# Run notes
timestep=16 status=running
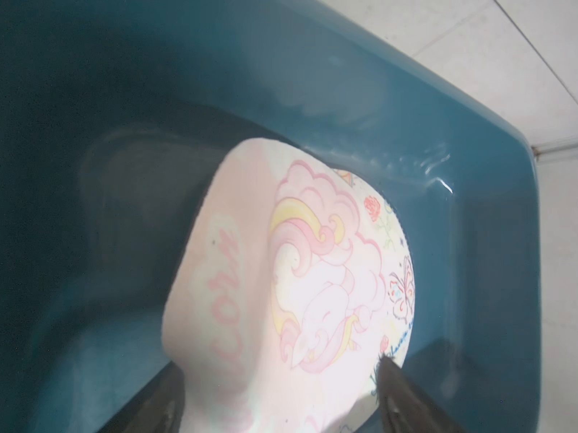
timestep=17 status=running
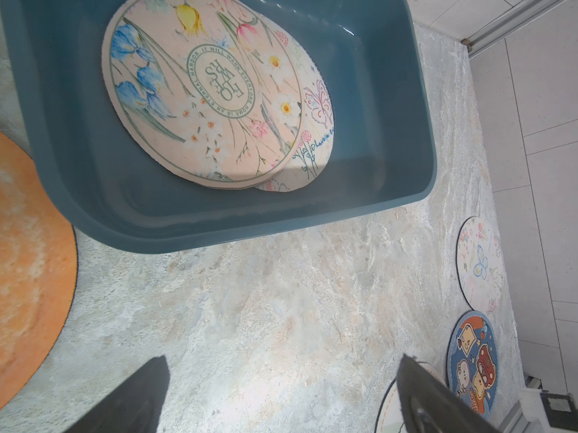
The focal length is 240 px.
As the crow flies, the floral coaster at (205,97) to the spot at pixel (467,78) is 56.7 centimeters.
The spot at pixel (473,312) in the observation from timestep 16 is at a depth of 23.6 centimeters.
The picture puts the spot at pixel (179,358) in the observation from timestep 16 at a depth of 8.9 centimeters.
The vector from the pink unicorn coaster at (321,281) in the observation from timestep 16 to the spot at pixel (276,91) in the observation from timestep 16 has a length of 10.3 centimeters.
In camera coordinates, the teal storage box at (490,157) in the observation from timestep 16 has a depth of 20.9 centimeters.
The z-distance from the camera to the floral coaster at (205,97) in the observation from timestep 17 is 20.9 centimeters.
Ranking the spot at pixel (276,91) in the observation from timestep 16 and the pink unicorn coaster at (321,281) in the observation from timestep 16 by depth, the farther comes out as the pink unicorn coaster at (321,281) in the observation from timestep 16.
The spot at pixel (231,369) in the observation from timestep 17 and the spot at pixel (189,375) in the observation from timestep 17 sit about 3.6 centimeters from each other.
